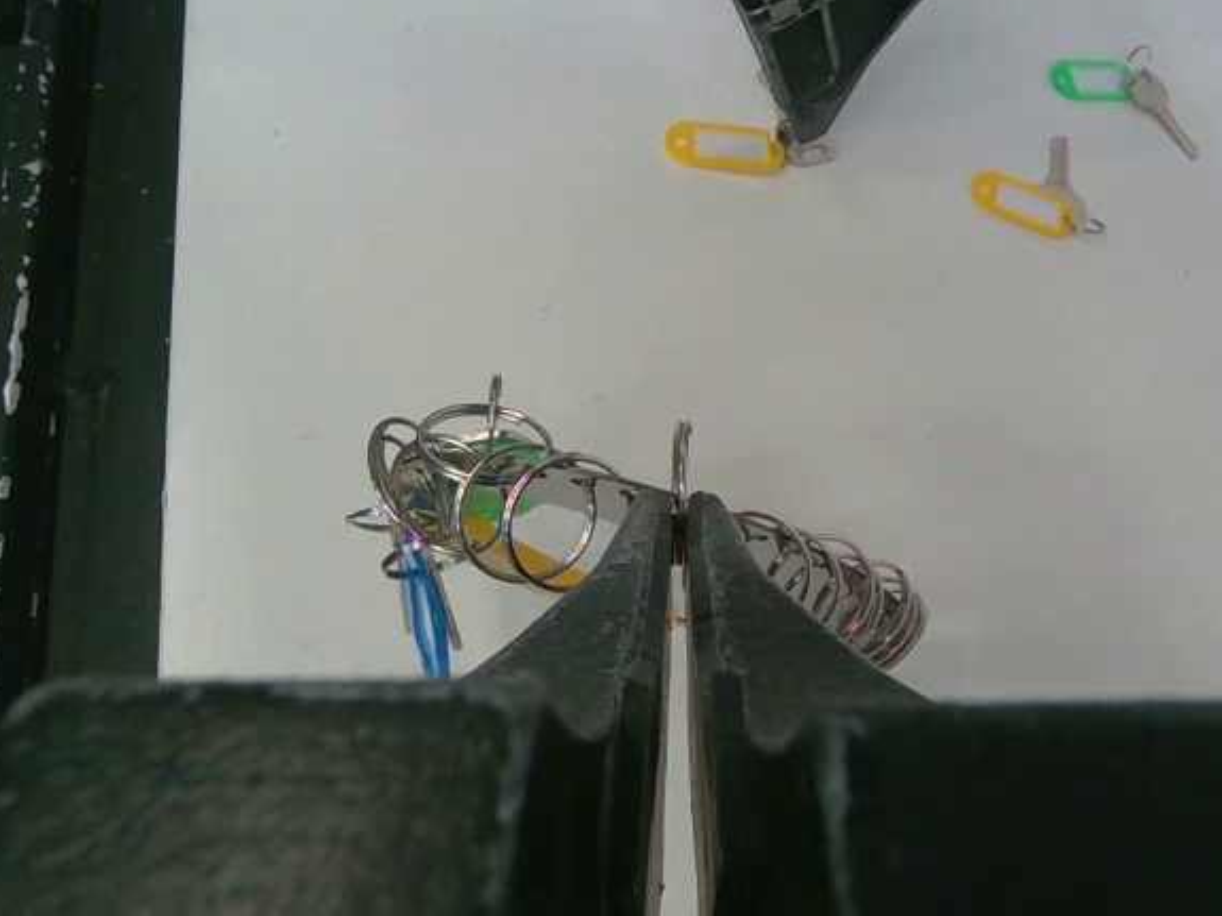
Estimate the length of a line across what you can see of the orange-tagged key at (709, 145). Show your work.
Actual size: about 5.1 cm
Opposite edges: (665, 141), (786, 153)
Size in pixels = sqrt((786 - 665)^2 + (153 - 141)^2) = 122 px
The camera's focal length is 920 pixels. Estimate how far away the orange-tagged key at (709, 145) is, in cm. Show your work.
Depth = focal length * actual size / size in pixels = 920 * 5.1 / 122 = 38.5 cm
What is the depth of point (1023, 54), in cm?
44.0
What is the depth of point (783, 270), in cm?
35.5
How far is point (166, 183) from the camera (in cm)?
31.7
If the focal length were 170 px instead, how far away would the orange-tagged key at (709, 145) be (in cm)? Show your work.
Depth = focal length * actual size / size in pixels = 170 * 5.1 / 122 = 7.1 cm
